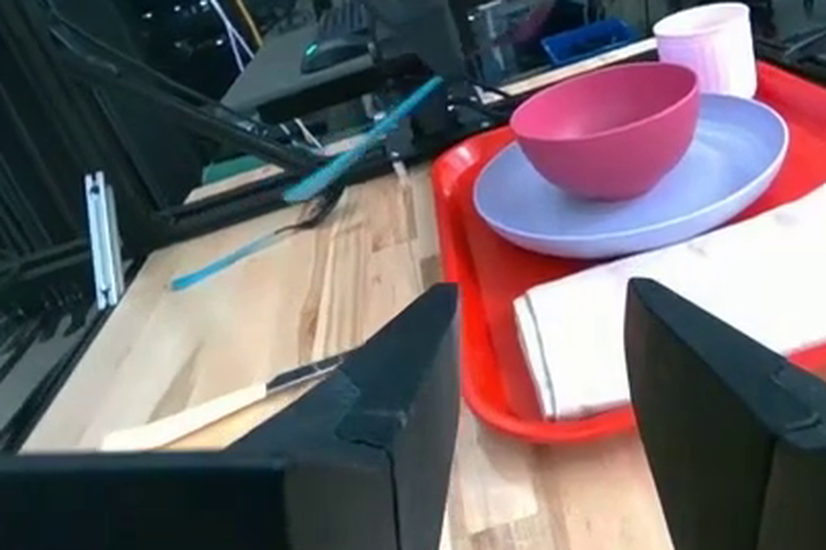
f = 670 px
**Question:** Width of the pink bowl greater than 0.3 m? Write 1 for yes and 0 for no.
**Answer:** 0

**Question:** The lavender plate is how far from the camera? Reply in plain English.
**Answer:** Seen from the camera, the lavender plate lies at a depth of 0.525 m.

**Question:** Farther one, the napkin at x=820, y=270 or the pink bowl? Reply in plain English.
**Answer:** Between the pink bowl and the napkin at x=820, y=270, the one that lies farther from the camera is the pink bowl.

